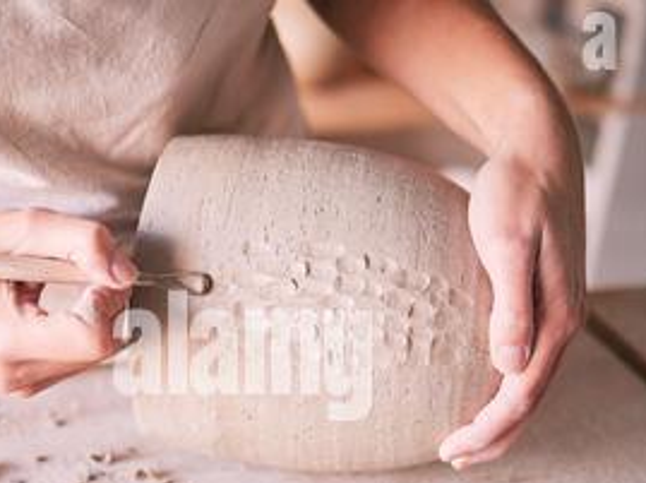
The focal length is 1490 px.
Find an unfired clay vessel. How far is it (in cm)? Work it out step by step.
Position in the image: (318, 267)
Opposite edges: (159, 162), (467, 421)
Size in the image = sqrt((467 - 159)^2 + (421 - 162)^2) = 402 px
Real size: about 22.0 cm
Depth = focal length * real size / size in the image = 1490 * 22.0 / 402 = 81.5 cm
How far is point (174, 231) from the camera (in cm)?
81.2
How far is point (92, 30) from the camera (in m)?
0.826
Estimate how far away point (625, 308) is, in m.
1.041
